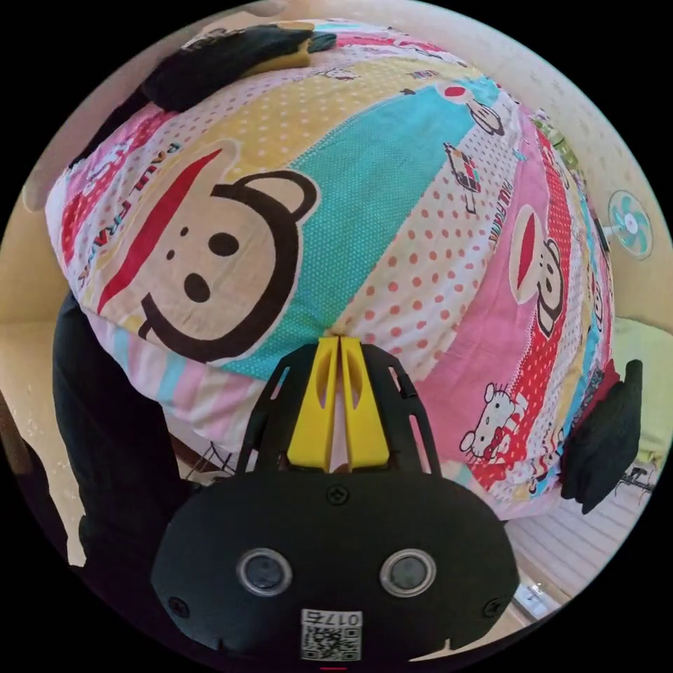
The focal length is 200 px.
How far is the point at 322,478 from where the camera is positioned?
4.8 cm
